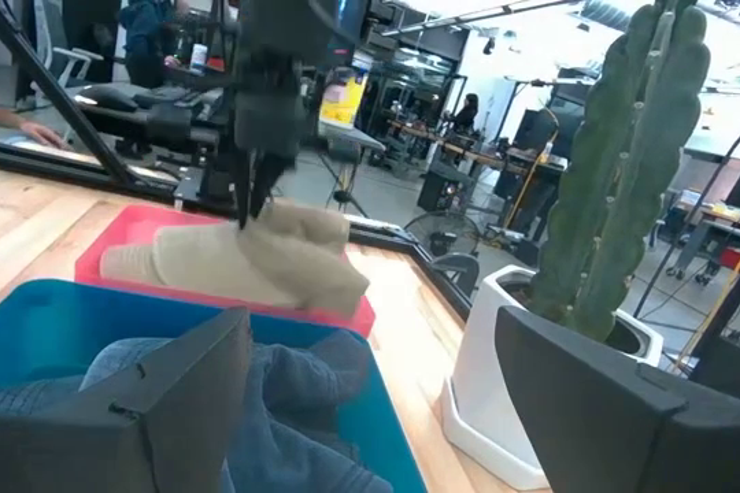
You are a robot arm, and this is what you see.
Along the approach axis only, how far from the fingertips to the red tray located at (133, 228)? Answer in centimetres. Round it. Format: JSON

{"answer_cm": 35}

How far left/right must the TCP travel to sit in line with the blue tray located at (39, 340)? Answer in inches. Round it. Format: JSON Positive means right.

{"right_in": -9}

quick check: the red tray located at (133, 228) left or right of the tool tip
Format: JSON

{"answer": "left"}

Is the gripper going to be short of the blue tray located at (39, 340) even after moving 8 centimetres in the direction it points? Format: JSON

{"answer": true}

